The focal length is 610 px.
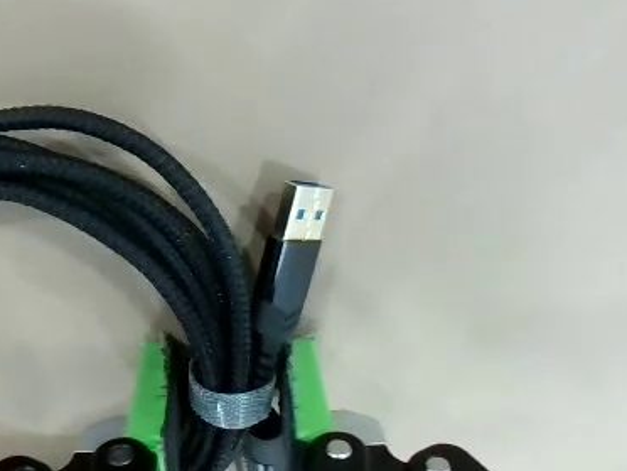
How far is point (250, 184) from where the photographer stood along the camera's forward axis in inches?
5.14

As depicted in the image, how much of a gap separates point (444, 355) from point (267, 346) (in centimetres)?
5.2

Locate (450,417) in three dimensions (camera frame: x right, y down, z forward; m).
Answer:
(0.041, 0.052, 0.171)

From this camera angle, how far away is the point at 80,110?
0.109m

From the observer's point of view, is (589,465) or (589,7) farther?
(589,465)

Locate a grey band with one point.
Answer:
(231, 402)

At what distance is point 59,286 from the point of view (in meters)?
0.133

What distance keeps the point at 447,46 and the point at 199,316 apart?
7.8cm

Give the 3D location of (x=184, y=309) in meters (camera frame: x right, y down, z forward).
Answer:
(-0.027, 0.016, 0.125)

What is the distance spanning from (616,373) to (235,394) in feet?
0.407

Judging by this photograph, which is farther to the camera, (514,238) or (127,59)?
(514,238)

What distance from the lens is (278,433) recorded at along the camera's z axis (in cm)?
14.7

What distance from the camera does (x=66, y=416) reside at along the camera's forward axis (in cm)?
14.9

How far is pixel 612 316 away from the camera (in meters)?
0.166

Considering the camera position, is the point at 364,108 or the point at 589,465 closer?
the point at 364,108

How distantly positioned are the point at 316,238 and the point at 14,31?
0.077 meters

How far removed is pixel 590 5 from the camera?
125 mm

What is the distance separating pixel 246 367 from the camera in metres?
0.131
